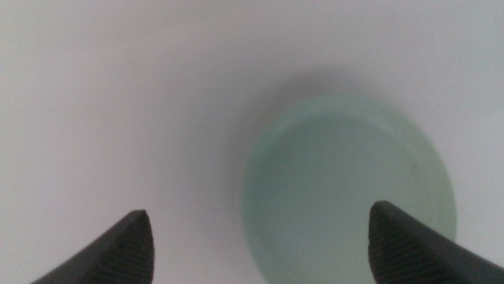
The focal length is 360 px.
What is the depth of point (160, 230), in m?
0.290
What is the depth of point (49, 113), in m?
0.295
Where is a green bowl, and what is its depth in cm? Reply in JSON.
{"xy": [346, 189], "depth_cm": 32.6}
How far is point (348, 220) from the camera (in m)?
0.320
